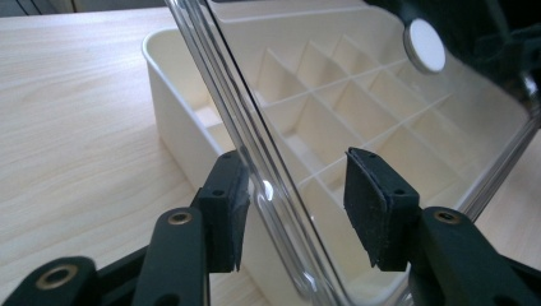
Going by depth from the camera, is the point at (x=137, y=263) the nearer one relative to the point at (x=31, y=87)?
Yes.

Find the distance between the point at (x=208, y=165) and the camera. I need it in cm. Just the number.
15.2

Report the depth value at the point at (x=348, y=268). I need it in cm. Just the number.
18.3

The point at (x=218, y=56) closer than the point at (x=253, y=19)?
Yes.

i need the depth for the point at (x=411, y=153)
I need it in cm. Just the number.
24.4

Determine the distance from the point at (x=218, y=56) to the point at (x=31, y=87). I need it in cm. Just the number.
21.9

